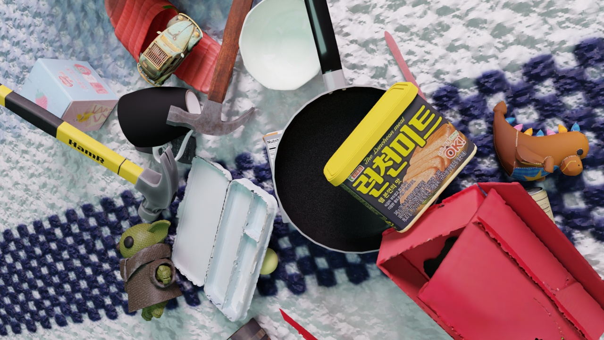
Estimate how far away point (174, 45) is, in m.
0.572
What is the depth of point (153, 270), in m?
0.663
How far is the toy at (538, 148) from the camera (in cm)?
48.4
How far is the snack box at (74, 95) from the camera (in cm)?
70.6
